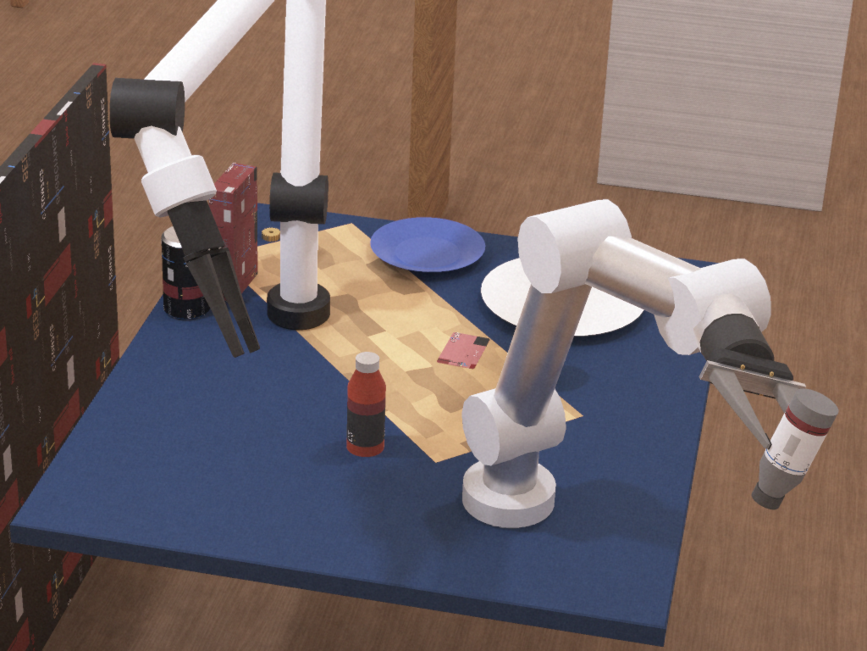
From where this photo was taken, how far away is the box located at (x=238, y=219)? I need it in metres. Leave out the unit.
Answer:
2.90
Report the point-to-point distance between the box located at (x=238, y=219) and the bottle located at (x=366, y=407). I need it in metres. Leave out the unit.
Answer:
0.45
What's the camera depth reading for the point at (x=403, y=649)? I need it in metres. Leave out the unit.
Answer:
3.29
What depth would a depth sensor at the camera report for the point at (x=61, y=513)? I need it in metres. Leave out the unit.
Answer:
2.50
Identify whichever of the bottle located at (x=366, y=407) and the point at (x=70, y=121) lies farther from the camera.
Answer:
point at (x=70, y=121)
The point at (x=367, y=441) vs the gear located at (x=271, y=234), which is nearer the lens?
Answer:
point at (x=367, y=441)
